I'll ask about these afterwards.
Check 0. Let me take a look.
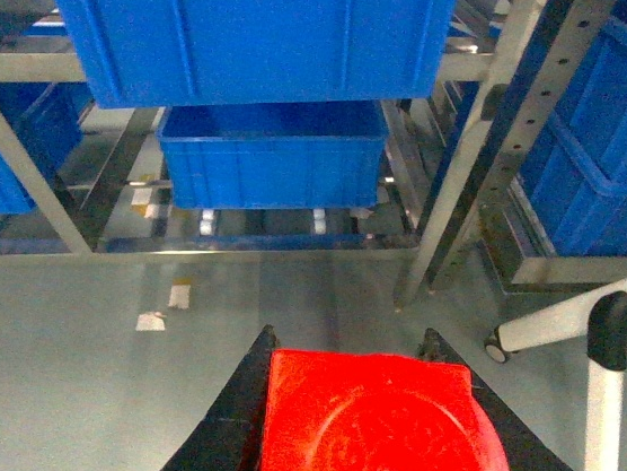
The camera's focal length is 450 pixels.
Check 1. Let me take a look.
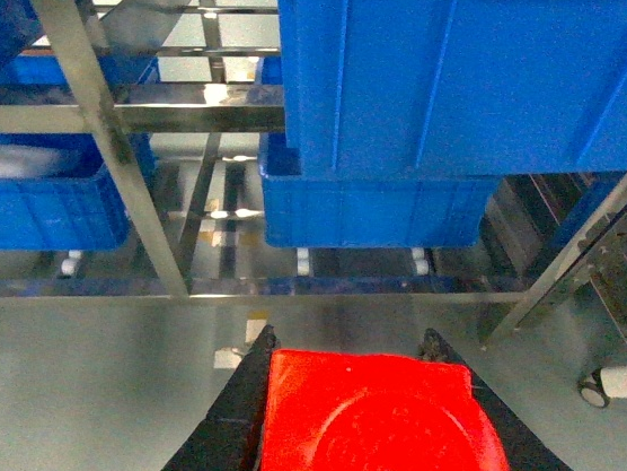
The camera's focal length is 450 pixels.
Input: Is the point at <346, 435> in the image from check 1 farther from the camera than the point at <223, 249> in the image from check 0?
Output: No
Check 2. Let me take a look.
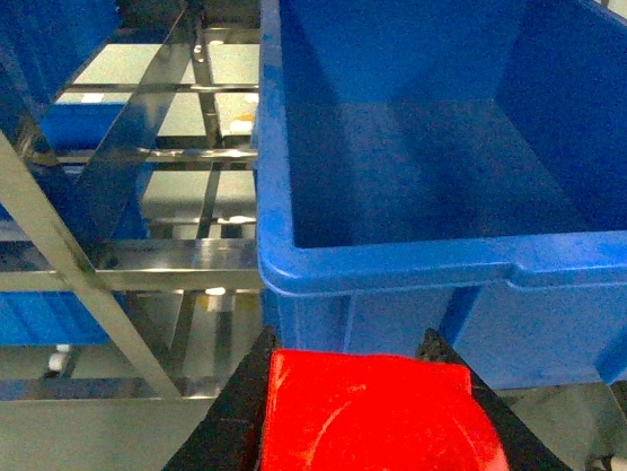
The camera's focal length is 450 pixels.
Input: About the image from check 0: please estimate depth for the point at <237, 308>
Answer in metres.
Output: 1.095
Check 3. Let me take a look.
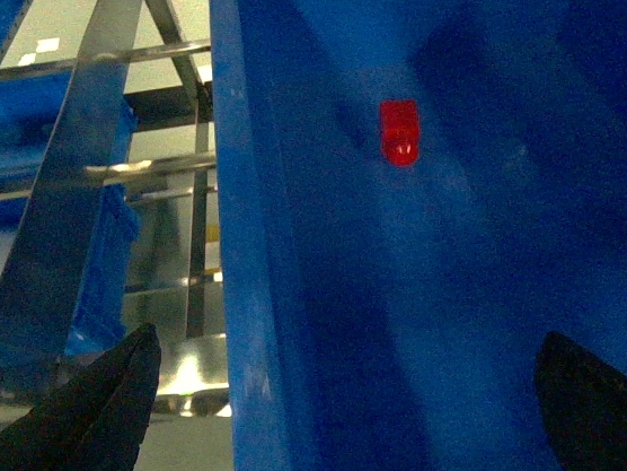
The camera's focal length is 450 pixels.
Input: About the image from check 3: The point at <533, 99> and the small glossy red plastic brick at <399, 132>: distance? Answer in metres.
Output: 0.157
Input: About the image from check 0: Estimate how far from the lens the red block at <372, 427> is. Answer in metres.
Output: 0.063
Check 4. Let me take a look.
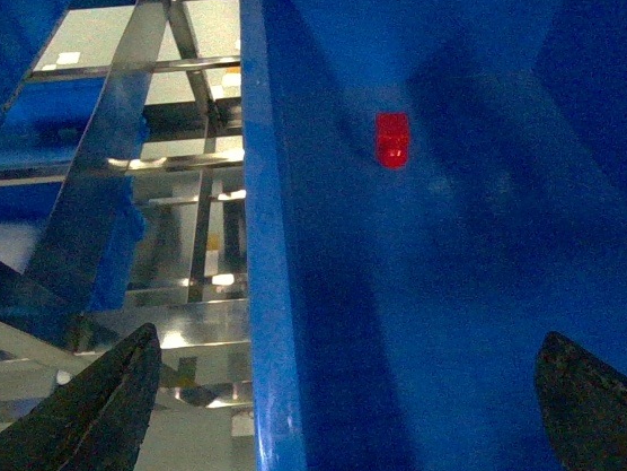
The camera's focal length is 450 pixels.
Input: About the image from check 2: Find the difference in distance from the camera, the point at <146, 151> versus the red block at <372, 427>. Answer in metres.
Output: 0.580
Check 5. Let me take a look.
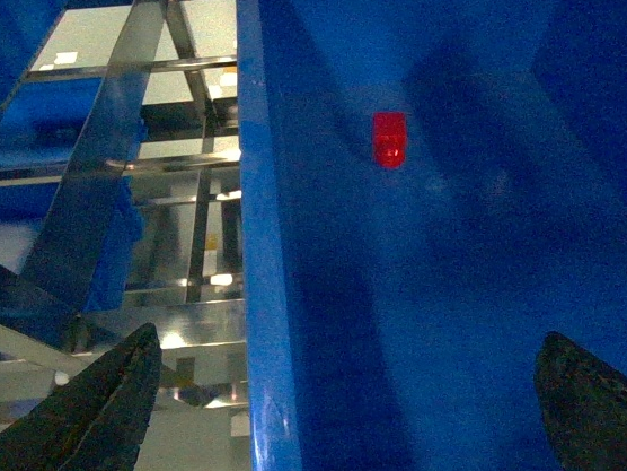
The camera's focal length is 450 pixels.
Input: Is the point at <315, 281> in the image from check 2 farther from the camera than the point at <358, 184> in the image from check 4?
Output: No
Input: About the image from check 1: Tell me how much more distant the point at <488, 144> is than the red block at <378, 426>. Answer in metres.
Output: 0.290
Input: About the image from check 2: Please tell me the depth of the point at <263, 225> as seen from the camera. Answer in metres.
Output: 0.223
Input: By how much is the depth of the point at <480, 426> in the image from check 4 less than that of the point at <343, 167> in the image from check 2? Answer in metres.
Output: 0.232
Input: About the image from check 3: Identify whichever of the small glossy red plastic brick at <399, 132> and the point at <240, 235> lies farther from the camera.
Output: small glossy red plastic brick at <399, 132>
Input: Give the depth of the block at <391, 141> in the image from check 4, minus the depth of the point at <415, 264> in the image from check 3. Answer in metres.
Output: 0.100
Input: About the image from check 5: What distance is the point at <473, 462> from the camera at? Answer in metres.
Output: 0.303
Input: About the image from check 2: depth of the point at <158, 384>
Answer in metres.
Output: 0.707
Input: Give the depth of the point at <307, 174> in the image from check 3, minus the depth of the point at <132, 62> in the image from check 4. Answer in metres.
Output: -0.211
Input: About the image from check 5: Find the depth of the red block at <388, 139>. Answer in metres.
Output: 0.455
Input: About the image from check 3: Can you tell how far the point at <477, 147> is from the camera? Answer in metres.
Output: 0.416
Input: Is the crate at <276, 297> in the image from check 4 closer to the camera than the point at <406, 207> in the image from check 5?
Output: Yes
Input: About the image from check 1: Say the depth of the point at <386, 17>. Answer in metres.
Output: 0.279
